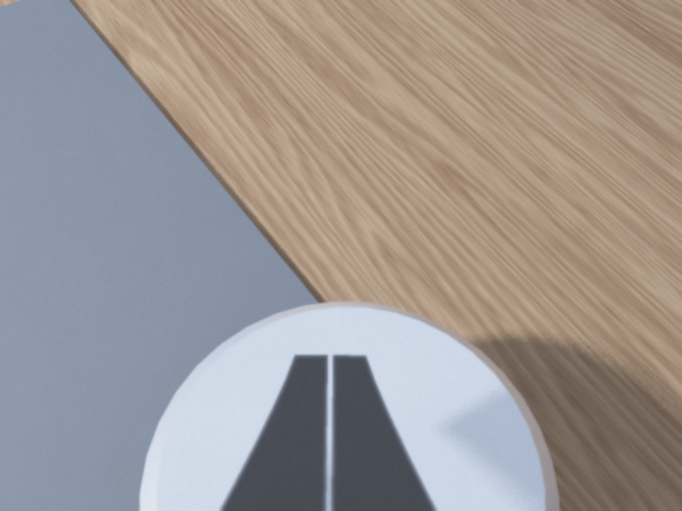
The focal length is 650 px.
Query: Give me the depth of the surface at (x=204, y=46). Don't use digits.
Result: Twenty-seven centimetres
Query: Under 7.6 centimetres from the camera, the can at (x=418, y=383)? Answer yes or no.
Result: No
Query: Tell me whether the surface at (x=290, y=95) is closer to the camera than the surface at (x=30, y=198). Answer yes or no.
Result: No
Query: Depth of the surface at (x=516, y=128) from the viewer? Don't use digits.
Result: Twenty-four centimetres
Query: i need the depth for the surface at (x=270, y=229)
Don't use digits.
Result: Twenty-one centimetres
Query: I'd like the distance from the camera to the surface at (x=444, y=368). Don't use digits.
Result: Fourteen centimetres
